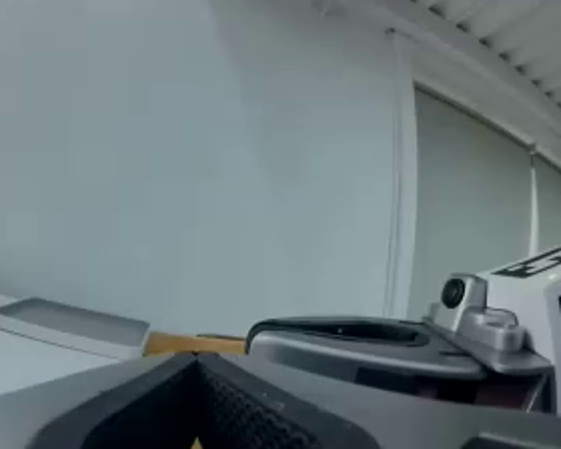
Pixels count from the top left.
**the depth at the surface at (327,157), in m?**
1.36 metres

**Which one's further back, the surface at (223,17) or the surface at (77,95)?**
The surface at (223,17)

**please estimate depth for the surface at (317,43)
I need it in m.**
1.41 metres

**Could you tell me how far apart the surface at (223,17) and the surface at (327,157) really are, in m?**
0.80 metres

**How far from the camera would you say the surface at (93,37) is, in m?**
0.97 metres

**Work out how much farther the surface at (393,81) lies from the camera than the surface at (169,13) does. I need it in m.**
0.49 metres

